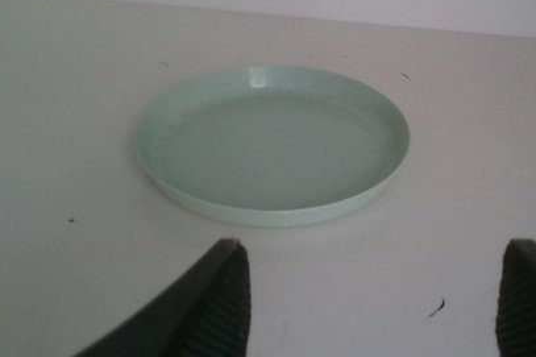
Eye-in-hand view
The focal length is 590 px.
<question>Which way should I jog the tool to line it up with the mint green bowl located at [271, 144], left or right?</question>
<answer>Left, no doubt.</answer>
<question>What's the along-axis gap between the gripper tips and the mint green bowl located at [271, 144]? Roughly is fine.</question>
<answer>That'd be 29 centimeters.</answer>
